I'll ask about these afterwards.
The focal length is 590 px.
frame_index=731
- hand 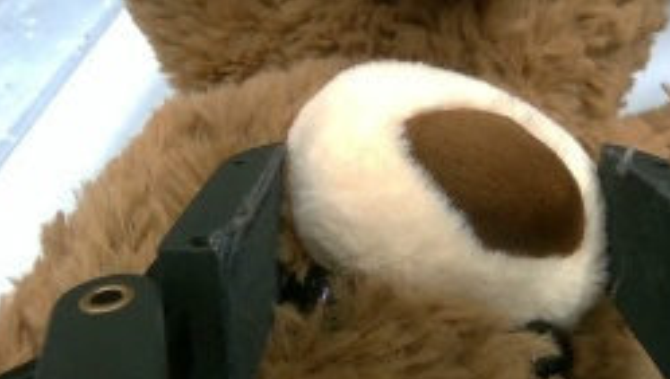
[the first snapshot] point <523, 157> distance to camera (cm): 9
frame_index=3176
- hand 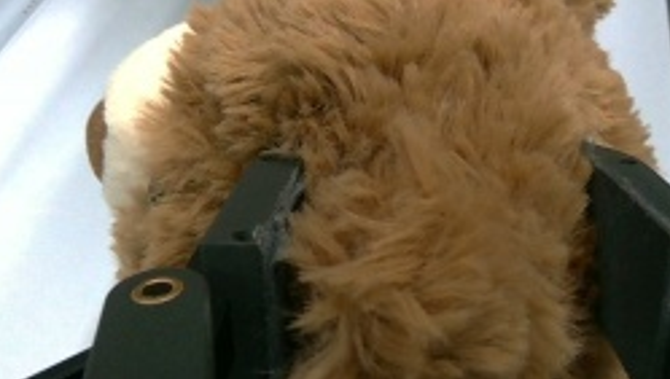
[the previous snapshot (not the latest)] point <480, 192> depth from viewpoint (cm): 9
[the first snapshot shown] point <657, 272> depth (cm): 8
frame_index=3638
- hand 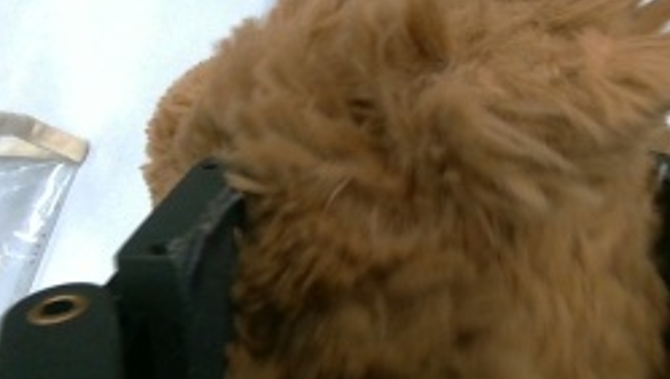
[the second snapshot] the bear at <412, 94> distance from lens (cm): 9
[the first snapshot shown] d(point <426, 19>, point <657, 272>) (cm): 9
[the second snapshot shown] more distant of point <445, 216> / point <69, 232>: point <69, 232>
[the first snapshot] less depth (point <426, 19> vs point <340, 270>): point <340, 270>
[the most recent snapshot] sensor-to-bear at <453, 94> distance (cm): 8
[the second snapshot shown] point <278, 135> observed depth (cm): 9
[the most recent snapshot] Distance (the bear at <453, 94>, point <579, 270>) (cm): 3
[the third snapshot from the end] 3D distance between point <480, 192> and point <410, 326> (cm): 2
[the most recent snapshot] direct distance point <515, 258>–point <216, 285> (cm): 4
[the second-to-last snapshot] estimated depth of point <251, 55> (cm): 9
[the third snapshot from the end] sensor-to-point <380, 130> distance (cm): 9
